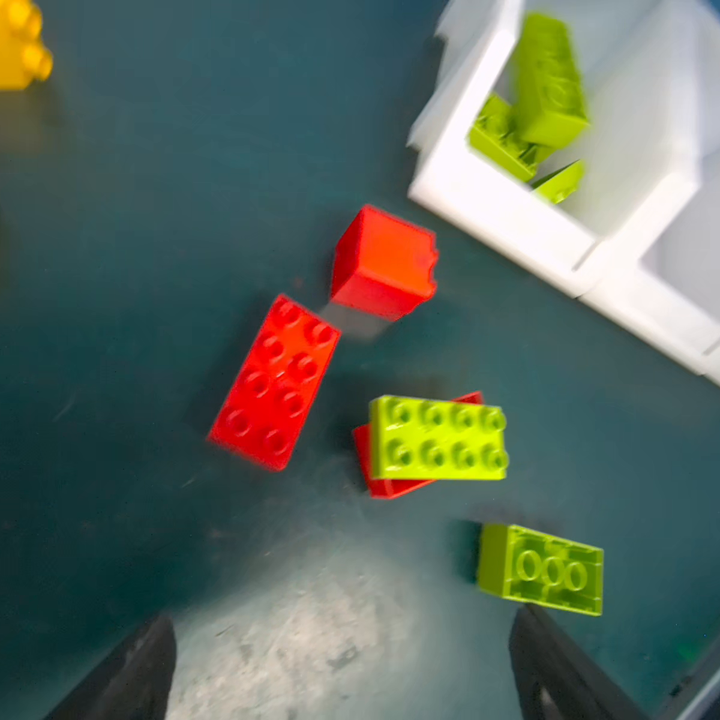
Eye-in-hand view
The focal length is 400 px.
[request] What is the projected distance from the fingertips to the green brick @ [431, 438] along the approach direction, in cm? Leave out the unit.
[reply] 8.4
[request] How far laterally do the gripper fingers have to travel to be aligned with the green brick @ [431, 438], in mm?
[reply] 42 right
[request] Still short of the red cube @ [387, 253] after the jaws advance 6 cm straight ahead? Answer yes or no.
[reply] Yes.
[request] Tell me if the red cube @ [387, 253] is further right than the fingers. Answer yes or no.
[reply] Yes.
